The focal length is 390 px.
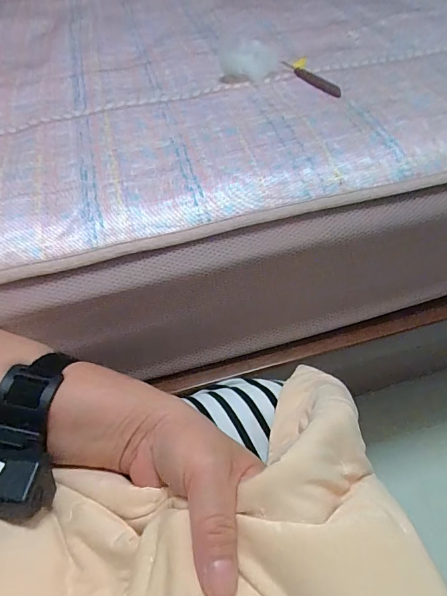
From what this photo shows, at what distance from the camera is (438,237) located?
1.409 feet

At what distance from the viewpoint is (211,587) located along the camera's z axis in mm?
185

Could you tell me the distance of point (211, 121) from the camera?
445mm

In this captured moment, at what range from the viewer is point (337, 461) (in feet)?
0.765

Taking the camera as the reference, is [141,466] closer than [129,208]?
Yes

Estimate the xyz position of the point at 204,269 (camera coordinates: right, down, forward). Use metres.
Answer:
(-0.018, -0.027, 0.365)

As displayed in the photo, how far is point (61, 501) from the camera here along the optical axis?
24.8 centimetres

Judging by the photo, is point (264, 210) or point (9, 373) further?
point (264, 210)

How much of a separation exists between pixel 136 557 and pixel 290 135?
39.9cm

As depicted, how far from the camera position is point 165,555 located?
204 millimetres

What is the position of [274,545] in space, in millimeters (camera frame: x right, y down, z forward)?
(26, 125, 196)

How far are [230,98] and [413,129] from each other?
0.218 m

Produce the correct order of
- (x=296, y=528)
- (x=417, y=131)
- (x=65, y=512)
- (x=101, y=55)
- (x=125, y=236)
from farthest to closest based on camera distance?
(x=101, y=55) → (x=417, y=131) → (x=125, y=236) → (x=65, y=512) → (x=296, y=528)

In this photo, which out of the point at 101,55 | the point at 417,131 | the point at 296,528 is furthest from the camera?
the point at 101,55

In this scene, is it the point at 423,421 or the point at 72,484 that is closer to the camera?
the point at 72,484

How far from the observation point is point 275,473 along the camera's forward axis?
21.0cm

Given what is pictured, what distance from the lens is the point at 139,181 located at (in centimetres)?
38.2

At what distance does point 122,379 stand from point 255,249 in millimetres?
171

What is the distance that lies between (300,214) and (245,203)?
0.055 meters

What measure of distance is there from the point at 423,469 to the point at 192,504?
63.9 cm

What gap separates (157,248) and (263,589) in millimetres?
261

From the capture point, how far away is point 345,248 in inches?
15.69

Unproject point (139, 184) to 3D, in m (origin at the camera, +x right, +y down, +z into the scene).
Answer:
(-0.082, -0.111, 0.379)
